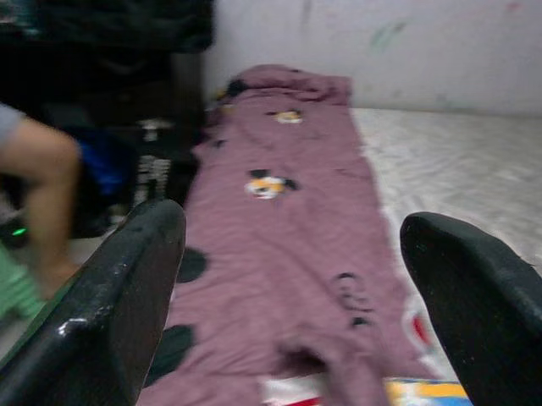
Operator: ok so the purple blanket seen at 279,245 and the point at 144,344, which one is further away from the camera in this shot
1) the point at 144,344 2) the purple blanket seen at 279,245
Robot: 2)
Operator: How far does the camera sit from the point at 395,180?
1) 1516 mm 2) 896 mm 3) 530 mm
Robot: 2)
Operator: Find the depth of the point at 85,112.
1) 1058 mm 2) 1626 mm
Robot: 1)
Operator: From the camera, how far is the point at 36,303?
1) 677 mm 2) 965 mm
Robot: 2)
Operator: Is the point at 323,137 nearer to the point the photo was taken from than the point at 339,249?
1) Yes 2) No
Robot: 2)
Operator: How far is the point at 85,112 to the purple blanket seen at 279,245?
1) 821 mm 2) 1726 mm
Robot: 1)
